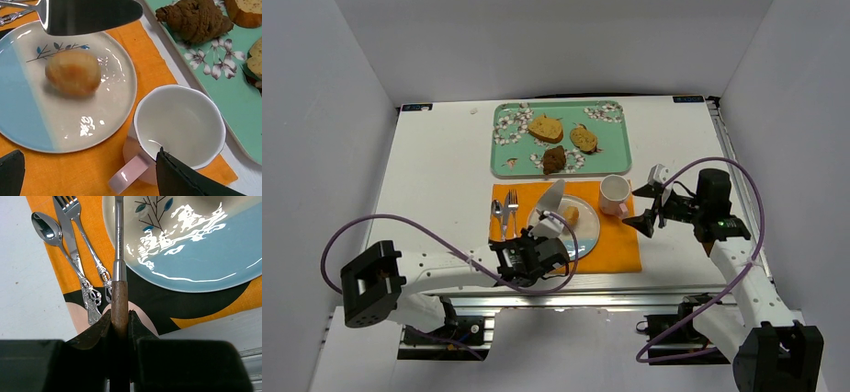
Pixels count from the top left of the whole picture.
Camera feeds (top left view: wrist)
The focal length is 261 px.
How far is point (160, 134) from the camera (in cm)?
30.8
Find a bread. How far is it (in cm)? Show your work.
Position in the image: (73, 71)
Opposite edges: (45, 73), (101, 73)
Apparent size = 101 - 45 = 56 px
Real size ≈ 7.0 cm
Depth = focal length × real size / apparent size = 261 × 7.0 / 56 = 32.6 cm
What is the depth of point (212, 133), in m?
0.241
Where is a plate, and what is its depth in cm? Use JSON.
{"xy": [14, 97], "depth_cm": 33.9}
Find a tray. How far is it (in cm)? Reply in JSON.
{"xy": [250, 121], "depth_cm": 36.4}
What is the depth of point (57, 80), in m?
0.320
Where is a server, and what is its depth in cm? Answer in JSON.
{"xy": [87, 8], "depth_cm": 28.3}
